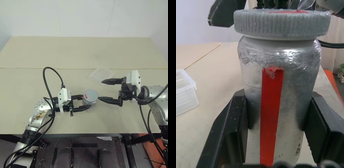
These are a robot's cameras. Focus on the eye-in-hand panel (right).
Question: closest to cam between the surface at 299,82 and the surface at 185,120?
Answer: That's the surface at 299,82.

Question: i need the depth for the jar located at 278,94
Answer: I'd estimate 6.4 cm.

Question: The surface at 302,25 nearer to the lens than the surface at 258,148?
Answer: yes

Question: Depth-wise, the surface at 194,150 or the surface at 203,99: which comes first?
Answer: That's the surface at 194,150.

